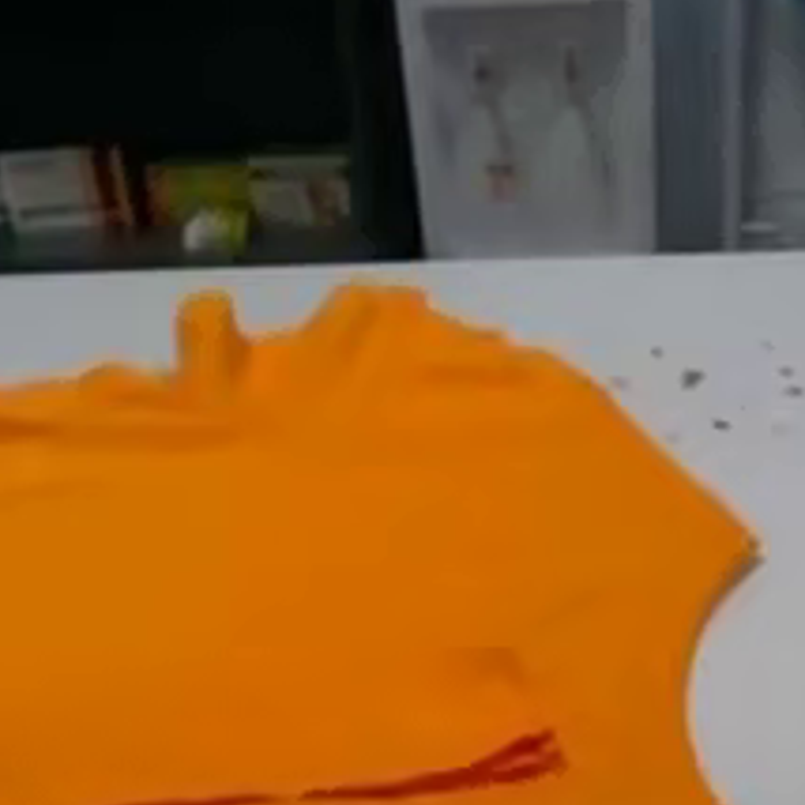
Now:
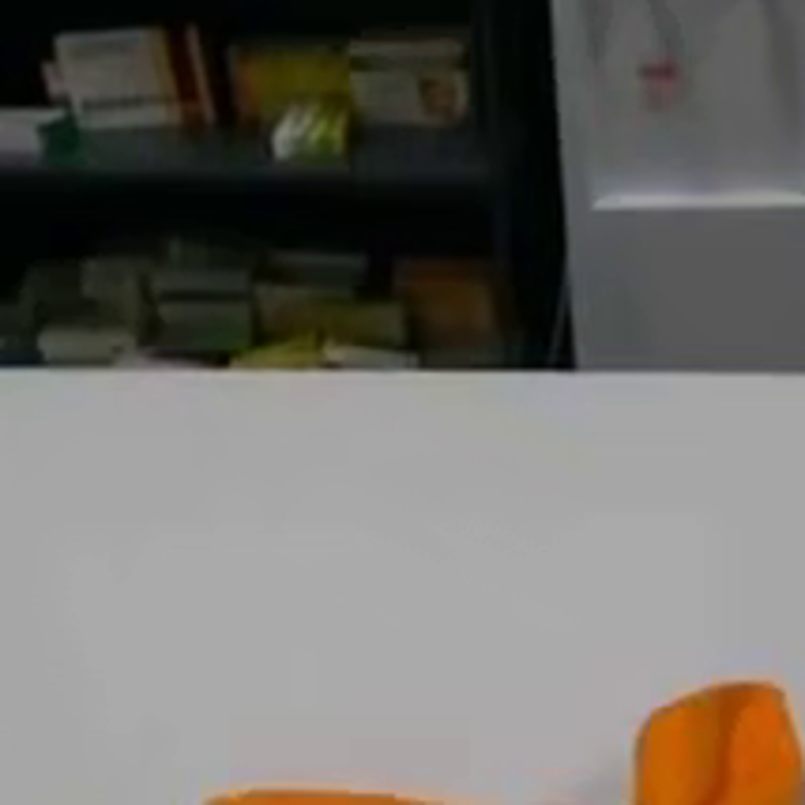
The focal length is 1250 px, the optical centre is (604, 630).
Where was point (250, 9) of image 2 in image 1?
[164, 134]
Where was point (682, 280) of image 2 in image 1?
hidden
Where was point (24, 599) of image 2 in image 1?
[16, 360]
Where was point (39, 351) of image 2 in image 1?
out of view
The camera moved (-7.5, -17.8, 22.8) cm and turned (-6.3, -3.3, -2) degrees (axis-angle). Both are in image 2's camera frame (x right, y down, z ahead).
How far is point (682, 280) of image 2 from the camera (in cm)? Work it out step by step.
Match in image 1: hidden, so can't triangulate
Depth ≈ 135.5 cm
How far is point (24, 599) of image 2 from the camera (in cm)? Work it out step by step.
Match in image 1: (16, 360)
Lens distortion: small
With the camera's turn undone = (16, 360) rotated by (6.3, 3.3, 2) degrees = (97, 201)
Parallax in y = 201 - 599 = -398 px
Pixels from centre = 201 - 630 = -429 px
Depth = (focal length × move down - pixels from centre × move ahead) / parallax = (1250 × (-17.8) - (-429) × 22.8) / (-398) = (-22250 - (-9781.2)) / (-398) = -12468.8 / (-398) = 31.3 cm
